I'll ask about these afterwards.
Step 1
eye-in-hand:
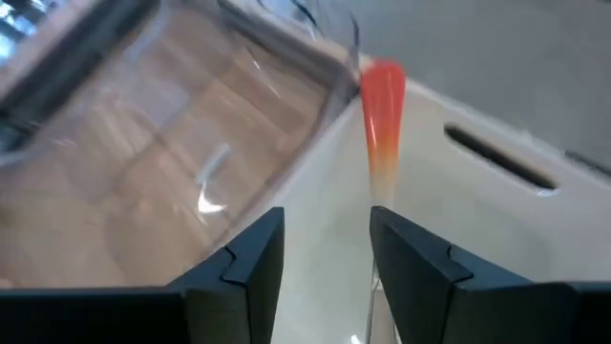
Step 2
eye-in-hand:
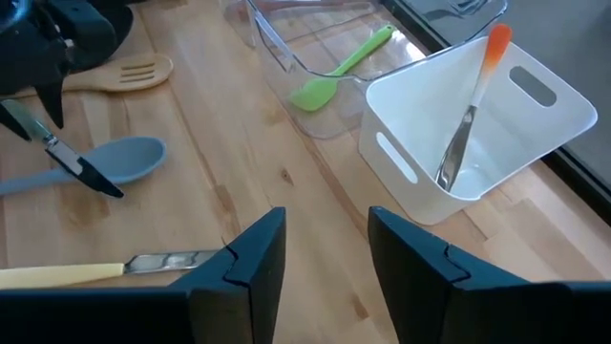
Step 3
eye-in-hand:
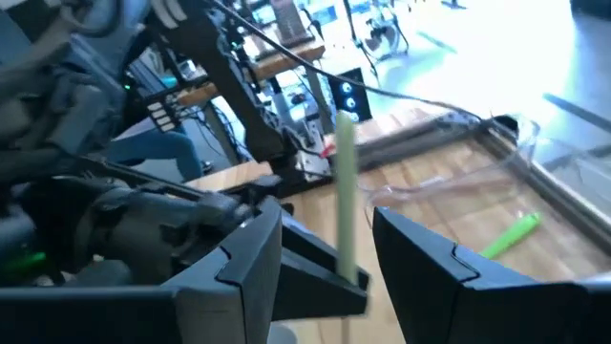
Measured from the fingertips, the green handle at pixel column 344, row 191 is 34 millimetres away.
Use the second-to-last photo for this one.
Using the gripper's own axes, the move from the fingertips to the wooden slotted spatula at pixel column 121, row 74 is 239 millimetres left, 32 millimetres up and 304 millimetres forward.
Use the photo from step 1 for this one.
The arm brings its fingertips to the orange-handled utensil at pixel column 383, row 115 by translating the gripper 30 millimetres right, 26 millimetres up and 63 millimetres forward.
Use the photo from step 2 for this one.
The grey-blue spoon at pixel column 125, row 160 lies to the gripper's left.
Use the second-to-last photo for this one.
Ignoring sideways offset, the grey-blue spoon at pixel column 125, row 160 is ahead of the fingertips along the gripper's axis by 198 millimetres.
